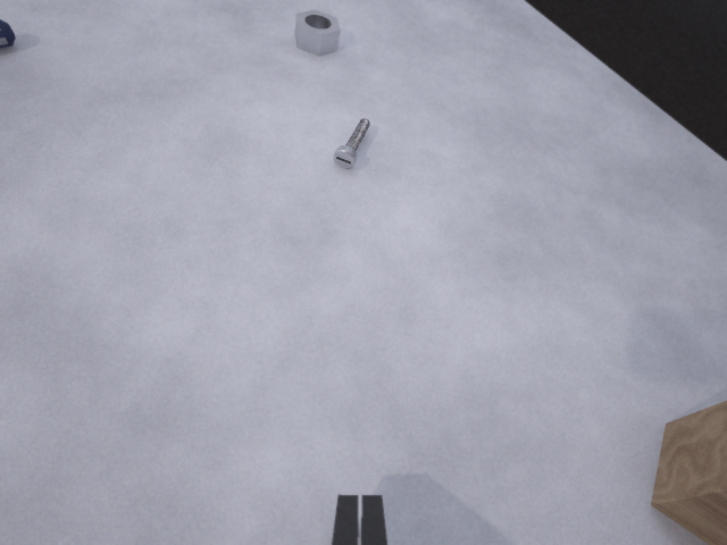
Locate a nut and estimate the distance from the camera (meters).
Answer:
[316,36], 0.270 meters

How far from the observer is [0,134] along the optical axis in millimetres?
195

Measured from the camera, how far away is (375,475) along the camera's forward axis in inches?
5.76

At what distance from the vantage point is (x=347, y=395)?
0.160m

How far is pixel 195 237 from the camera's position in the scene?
0.185m

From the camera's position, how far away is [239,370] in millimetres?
157

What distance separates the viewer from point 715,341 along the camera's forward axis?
0.209m

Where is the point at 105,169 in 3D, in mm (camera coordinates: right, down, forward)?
(-114, -45, 196)

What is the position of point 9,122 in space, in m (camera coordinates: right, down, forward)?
(-0.159, -0.068, 0.200)

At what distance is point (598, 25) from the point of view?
48.9 centimetres

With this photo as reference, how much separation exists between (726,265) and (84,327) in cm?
30.8

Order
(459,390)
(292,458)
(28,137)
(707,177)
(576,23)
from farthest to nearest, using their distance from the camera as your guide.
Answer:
(576,23) → (707,177) → (28,137) → (459,390) → (292,458)

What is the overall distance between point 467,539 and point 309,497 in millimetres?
52

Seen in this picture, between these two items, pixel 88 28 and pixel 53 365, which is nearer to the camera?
pixel 53 365

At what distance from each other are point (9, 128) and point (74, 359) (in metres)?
0.122

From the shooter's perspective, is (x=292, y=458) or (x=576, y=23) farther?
(x=576, y=23)

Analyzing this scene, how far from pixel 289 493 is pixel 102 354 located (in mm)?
78

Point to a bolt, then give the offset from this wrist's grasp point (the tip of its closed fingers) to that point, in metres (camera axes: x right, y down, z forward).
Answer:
(348, 152), offset (-0.006, -0.128, 0.088)

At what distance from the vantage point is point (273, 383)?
0.157m
